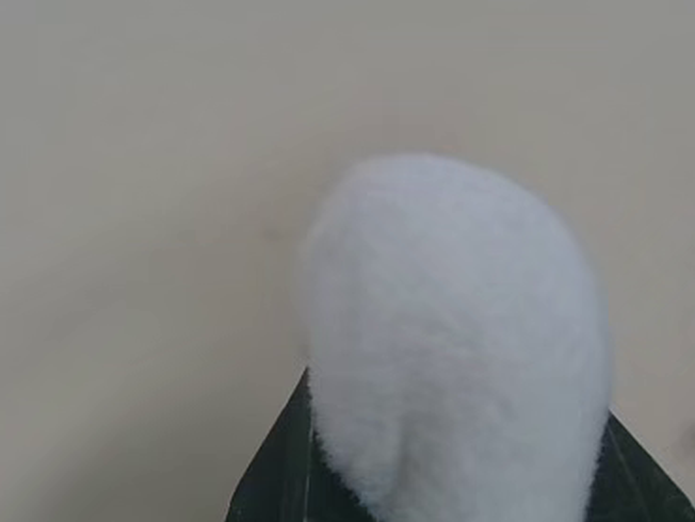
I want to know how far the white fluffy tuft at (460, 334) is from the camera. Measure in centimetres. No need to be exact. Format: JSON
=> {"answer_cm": 6}
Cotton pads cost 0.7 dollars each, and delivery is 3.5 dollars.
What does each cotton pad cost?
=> 0.7 dollars
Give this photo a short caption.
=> White fuzzy object at a dark gripper
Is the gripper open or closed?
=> I can't tell, because the space between the dark jaws is hidden from view.
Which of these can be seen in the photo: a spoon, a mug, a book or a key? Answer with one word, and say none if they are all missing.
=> None
